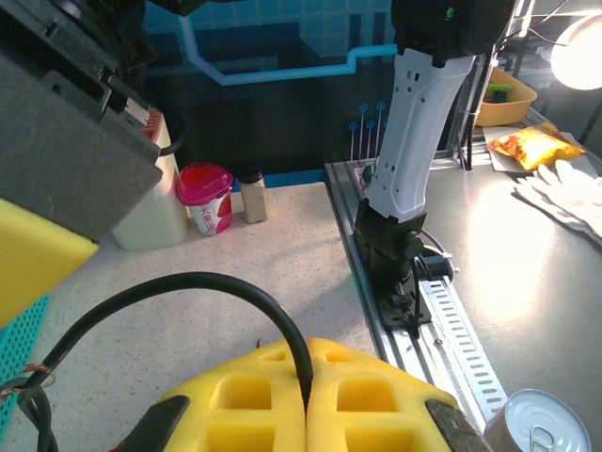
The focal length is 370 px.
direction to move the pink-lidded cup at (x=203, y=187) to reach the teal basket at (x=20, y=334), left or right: left
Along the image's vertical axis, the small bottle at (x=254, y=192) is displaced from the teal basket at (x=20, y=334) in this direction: up.
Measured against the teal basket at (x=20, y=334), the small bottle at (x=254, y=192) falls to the right in the image.
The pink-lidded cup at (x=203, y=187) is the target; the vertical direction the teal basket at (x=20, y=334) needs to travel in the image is up.
